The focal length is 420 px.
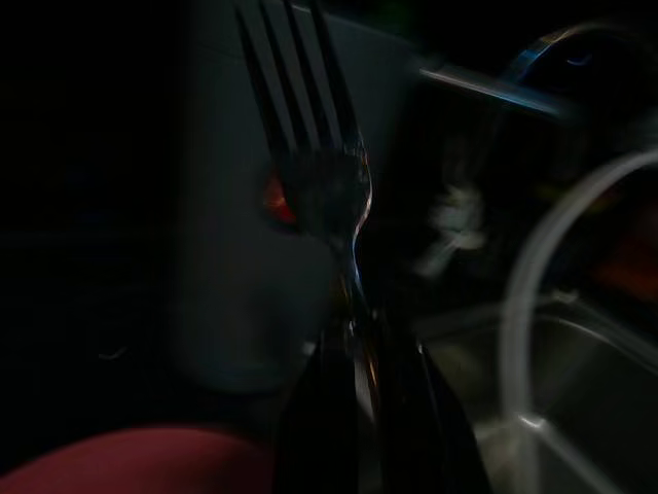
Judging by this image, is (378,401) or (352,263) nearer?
(378,401)

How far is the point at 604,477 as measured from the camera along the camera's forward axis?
56.2 centimetres

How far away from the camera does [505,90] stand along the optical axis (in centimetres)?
25.5

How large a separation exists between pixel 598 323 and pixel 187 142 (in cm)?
60.3

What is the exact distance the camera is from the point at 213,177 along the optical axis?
0.228 m

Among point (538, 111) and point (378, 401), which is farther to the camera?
point (538, 111)

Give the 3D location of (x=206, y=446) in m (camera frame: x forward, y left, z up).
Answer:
(0.234, 0.072, -0.114)

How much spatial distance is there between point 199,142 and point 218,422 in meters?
0.183

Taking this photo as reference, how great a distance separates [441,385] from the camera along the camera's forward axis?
0.080 meters

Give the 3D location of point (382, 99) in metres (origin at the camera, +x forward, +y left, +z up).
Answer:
(0.226, -0.028, 0.080)

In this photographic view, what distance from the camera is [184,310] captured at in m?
0.293

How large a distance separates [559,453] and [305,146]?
0.673 meters

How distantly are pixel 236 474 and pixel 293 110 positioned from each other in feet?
0.691

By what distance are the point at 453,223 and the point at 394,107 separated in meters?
0.255

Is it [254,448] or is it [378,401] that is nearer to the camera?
[378,401]

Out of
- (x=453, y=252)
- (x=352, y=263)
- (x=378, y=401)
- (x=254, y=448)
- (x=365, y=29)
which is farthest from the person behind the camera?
(x=453, y=252)

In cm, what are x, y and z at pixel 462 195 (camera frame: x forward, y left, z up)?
(45.4, -14.3, 5.6)

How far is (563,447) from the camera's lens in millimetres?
596

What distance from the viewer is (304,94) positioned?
0.120m

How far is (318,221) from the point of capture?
0.363 ft

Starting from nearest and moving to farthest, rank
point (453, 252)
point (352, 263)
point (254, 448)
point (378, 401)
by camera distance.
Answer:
point (378, 401), point (352, 263), point (254, 448), point (453, 252)

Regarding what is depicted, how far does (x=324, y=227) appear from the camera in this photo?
110mm
